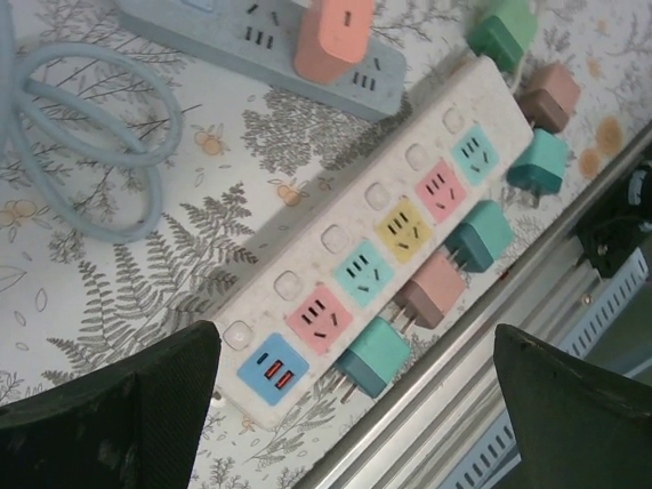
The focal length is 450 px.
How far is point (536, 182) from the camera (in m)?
0.37
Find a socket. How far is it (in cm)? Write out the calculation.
Position in the image: (363, 273)
Edges: (347, 291), (382, 256)
Apparent size = √((382 − 347)² + (291 − 256)²) = 49 px
Actual size ≈ 3.4 cm
Depth = focal length × actual size ÷ apparent size = 450 × 3.4 ÷ 49 = 31.2 cm
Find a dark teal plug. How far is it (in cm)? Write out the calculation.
Position in the image: (536, 171)
Edges: (529, 189), (555, 136)
Apparent size = √((555 − 529)² + (189 − 136)²) = 59 px
Actual size ≈ 4.8 cm
Depth = focal length × actual size ÷ apparent size = 450 × 4.8 ÷ 59 = 36.6 cm
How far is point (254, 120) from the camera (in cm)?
28.7
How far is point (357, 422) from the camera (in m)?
0.34
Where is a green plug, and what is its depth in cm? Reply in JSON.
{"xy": [504, 34], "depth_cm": 33.9}
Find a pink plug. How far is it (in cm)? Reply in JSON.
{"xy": [336, 25], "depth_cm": 23.1}
